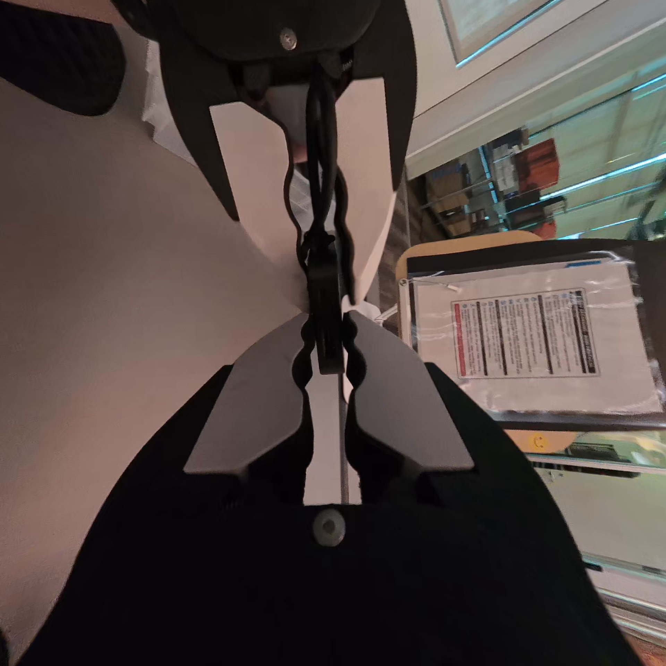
Quick one: depth of the laminated sheet at column 522, row 335? Answer in m.
approximately 0.42 m
From the camera's point of view, is point column 331, row 73 or point column 556, row 88 farther away?
point column 556, row 88
What depth would a depth sensor at the camera report for point column 501, row 177? Answer in m.
approximately 2.96 m
How far away does point column 441, row 31 sit from the point where this was shot? Answer in m.
approximately 2.31 m
What's the camera depth reading for point column 655, row 551? Answer in m.
approximately 2.71 m
how far between the laminated sheet at column 522, row 335 and point column 441, row 31
Answer in m.
approximately 3.19 m
